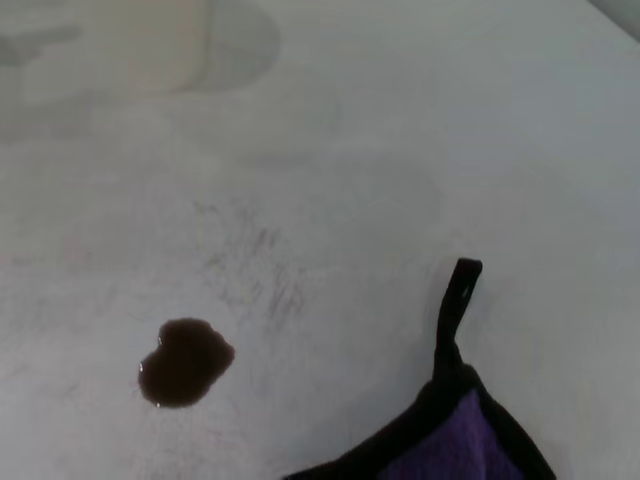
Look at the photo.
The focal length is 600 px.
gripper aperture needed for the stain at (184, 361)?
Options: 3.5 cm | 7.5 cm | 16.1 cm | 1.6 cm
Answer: 3.5 cm
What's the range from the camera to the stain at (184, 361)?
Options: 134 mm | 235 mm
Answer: 235 mm
